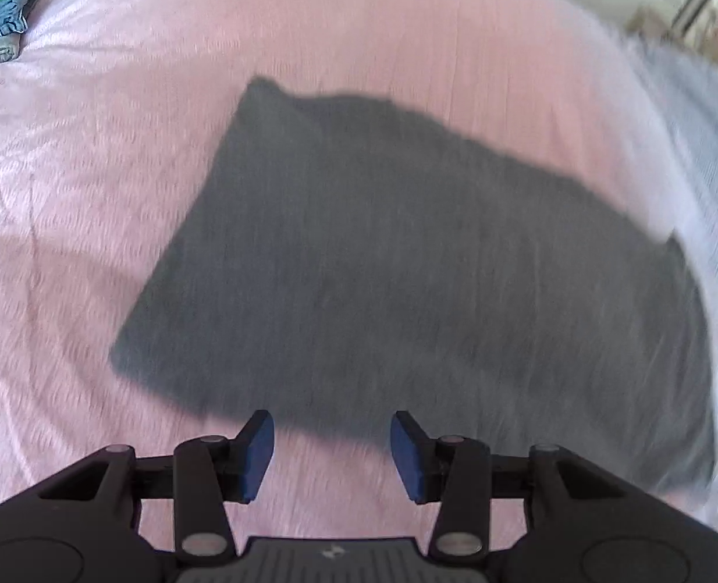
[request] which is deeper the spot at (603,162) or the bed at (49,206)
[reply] the spot at (603,162)
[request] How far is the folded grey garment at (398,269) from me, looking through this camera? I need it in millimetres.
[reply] about 277 millimetres
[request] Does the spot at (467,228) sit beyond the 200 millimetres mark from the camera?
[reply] yep
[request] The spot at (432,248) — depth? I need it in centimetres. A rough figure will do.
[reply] about 29 centimetres
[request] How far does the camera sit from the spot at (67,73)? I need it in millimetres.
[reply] about 312 millimetres
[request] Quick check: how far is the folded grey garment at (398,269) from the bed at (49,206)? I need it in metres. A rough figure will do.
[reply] about 0.24 metres
